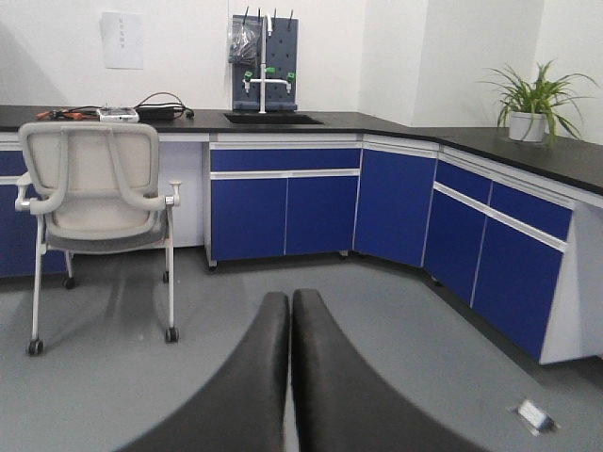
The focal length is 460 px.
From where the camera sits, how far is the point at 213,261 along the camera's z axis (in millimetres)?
2372

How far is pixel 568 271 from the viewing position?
1.586 m

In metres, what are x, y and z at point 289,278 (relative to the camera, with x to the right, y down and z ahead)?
(-0.004, 0.374, 2.386)

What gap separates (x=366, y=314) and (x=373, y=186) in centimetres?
68.3

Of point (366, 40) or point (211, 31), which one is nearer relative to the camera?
point (211, 31)

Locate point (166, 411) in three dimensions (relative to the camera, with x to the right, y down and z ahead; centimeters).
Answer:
(-38.7, 64.3, 146.6)

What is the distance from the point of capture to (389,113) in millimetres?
2663

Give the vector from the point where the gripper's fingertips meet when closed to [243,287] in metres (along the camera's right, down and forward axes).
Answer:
(-0.228, 0.370, 2.145)

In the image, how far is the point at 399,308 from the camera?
213.9 centimetres

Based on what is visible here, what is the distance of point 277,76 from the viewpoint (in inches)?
108.39

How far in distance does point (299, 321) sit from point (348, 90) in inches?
119.77

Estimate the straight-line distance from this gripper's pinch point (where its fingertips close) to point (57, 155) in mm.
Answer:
1619

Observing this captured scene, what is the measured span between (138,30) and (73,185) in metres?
1.323

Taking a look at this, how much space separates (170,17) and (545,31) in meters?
1.999

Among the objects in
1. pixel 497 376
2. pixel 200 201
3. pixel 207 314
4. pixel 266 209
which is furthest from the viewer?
pixel 200 201

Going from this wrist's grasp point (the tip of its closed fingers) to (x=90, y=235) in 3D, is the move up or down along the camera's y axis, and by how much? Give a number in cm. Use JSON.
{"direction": "down", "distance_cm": 7.8}

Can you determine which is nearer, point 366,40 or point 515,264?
point 515,264

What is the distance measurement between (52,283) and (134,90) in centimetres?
114.1

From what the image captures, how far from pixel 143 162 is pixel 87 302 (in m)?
0.840

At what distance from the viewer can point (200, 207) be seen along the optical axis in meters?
2.604

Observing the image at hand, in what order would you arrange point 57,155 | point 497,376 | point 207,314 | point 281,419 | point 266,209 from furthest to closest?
point 266,209, point 207,314, point 497,376, point 57,155, point 281,419

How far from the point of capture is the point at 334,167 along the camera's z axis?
2381mm

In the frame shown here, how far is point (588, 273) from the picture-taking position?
160.5 centimetres

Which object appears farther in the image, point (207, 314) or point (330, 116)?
point (330, 116)

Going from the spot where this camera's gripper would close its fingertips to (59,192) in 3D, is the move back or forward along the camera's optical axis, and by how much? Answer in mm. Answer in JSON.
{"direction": "forward", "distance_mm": 1448}

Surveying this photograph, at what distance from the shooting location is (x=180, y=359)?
171.9 cm

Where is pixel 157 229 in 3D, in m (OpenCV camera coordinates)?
(-0.514, 0.092, 1.808)
